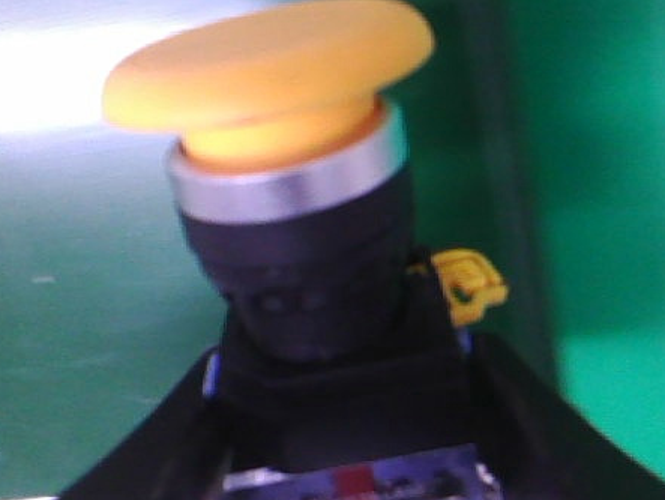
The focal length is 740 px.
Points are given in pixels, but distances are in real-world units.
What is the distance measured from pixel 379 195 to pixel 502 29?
0.275 feet

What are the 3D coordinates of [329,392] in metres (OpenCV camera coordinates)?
(0.000, 0.017, 0.091)

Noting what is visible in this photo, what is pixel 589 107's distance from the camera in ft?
0.560

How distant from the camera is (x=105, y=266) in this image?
0.560 feet

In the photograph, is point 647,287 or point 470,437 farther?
point 647,287

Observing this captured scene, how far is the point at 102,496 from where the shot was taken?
0.250ft

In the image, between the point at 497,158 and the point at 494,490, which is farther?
the point at 497,158

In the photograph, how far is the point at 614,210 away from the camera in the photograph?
185 millimetres

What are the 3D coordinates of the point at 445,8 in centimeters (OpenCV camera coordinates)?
(2.3, -5.0, 15.0)

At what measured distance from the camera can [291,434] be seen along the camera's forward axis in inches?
3.67

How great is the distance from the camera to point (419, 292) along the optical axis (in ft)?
0.338

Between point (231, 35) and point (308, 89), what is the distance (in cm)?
1.8

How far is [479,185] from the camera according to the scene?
162 millimetres

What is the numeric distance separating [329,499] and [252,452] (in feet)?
0.056

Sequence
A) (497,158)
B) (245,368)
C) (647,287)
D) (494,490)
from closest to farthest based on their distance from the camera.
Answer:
(494,490), (245,368), (497,158), (647,287)

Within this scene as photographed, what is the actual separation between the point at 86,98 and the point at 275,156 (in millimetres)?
92

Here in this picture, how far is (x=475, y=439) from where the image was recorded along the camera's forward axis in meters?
0.085

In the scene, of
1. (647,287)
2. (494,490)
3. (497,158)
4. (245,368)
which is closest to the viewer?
(494,490)

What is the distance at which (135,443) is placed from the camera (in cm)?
8.7

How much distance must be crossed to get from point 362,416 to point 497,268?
0.084 metres

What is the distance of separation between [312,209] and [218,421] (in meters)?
0.030

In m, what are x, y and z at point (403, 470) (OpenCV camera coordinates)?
(0.009, 0.028, 0.096)
